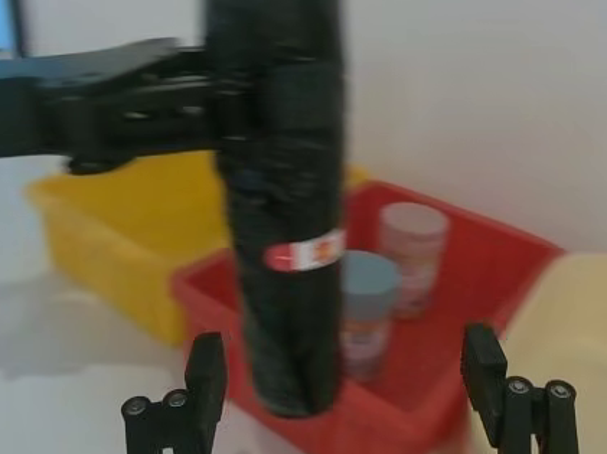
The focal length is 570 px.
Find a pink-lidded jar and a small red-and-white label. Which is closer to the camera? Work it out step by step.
Pink-lidded jar: at (413, 228), depth ≈ 40.1 cm
Small red-and-white label: at (310, 254), depth ≈ 18.2 cm
Comparison: 18.2 < 40.1
Closer: small red-and-white label
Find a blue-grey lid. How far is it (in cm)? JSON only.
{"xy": [371, 276], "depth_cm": 34.0}
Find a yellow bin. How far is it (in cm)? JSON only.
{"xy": [117, 254], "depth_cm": 36.9}
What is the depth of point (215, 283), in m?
0.36
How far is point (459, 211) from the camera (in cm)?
46.3
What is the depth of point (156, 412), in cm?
14.6
